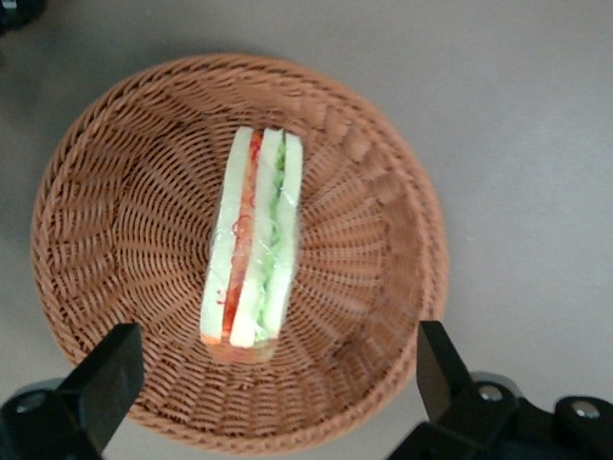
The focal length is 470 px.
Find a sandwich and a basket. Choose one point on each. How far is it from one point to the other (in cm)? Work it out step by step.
Sandwich: at (252, 236), depth ≈ 28.3 cm
Basket: at (130, 206), depth ≈ 36.6 cm
Offset across the image ≈ 11.1 cm
Depth offset = 36.6 − 28.3 = 8.3 cm
Distance = √(offset across the image² + depth offset²) = √(11.1² + 8.3²) = 13.9 cm
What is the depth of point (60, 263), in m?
0.341
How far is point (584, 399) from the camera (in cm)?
10.0
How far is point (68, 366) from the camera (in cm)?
40.6
